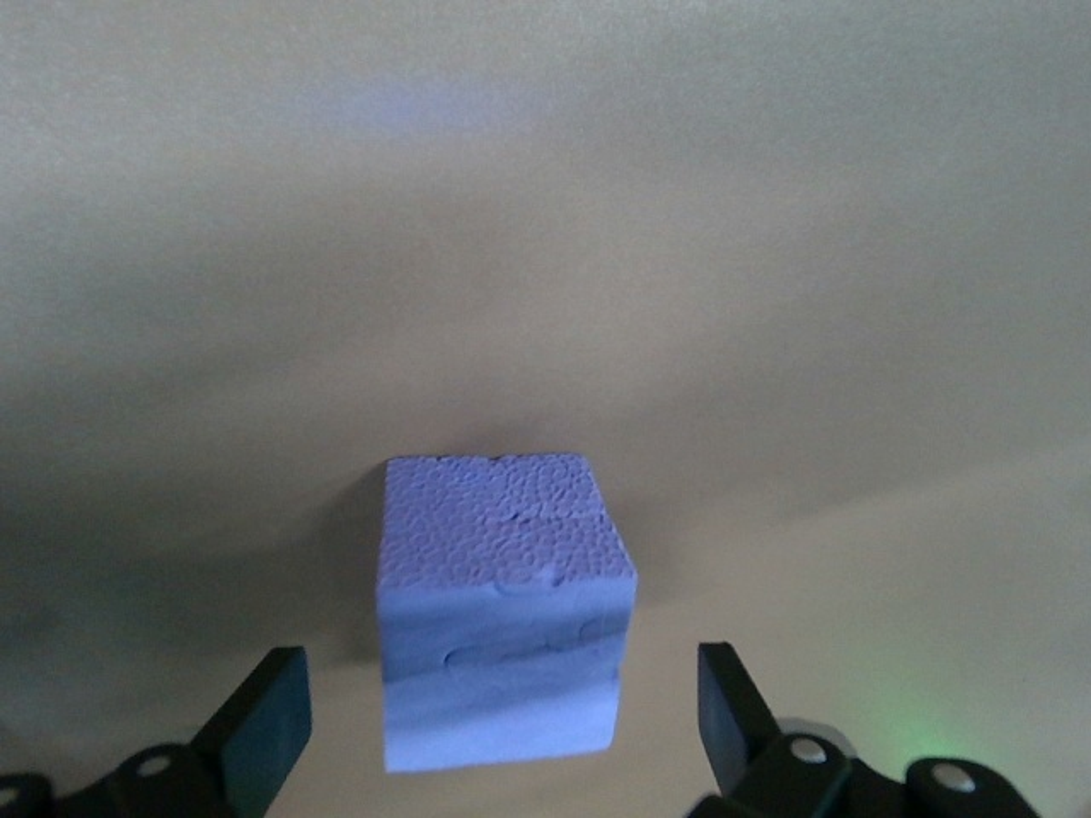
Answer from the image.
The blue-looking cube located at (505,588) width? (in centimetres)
5.6 centimetres
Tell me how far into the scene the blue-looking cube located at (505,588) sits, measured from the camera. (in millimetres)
146 millimetres
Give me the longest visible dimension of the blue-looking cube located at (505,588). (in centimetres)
8.0 centimetres
